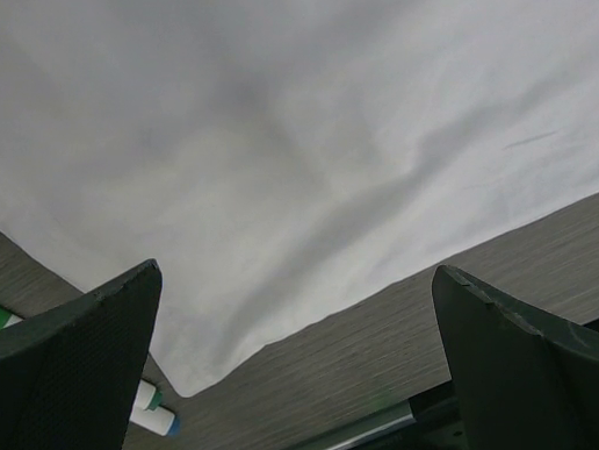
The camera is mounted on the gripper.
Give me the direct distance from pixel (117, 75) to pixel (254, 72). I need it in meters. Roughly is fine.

0.05

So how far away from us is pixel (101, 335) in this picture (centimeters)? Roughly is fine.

11

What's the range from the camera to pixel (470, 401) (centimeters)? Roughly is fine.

12

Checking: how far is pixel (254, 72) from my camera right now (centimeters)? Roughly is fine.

16

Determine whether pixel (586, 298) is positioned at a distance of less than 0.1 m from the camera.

no

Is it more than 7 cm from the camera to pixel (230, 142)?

yes

